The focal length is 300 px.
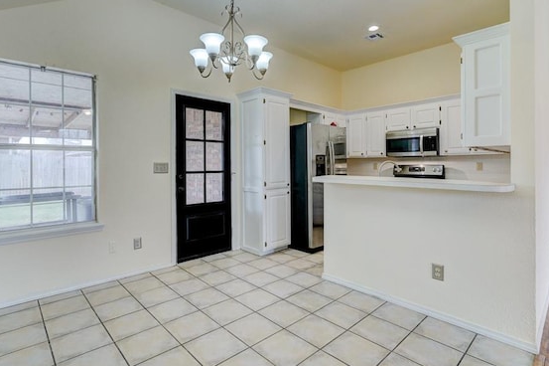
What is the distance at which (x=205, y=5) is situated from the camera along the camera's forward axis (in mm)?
3562

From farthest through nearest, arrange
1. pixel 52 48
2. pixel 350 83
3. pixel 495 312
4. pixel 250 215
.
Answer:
pixel 350 83 > pixel 250 215 > pixel 52 48 > pixel 495 312

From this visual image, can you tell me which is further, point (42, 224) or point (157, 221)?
point (157, 221)

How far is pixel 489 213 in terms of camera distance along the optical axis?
2.18 m

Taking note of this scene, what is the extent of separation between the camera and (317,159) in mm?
4401

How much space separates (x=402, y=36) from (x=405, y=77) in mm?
1003

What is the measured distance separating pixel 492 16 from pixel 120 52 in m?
4.65

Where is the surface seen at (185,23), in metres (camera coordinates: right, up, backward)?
(-1.16, 2.06, -3.77)

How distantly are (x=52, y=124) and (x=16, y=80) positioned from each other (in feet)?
1.55

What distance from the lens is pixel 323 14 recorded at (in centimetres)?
379

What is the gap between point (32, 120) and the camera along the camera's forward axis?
2.78 m

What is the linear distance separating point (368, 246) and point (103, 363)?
2253 millimetres

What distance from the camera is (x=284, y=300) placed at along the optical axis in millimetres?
2758

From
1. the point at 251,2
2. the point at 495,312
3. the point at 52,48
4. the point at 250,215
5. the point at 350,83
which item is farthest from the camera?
the point at 350,83

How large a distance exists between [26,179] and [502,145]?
160 inches

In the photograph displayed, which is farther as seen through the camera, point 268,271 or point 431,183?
point 268,271

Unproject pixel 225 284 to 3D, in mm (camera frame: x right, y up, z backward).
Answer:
(-506, -1046, -3127)

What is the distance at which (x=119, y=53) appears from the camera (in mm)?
3224

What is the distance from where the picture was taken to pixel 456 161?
481cm

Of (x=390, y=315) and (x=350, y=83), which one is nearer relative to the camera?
(x=390, y=315)

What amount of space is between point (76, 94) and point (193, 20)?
5.79 feet

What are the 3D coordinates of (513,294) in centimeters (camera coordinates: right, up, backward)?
(162, -76, -212)

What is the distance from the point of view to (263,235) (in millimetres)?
4132
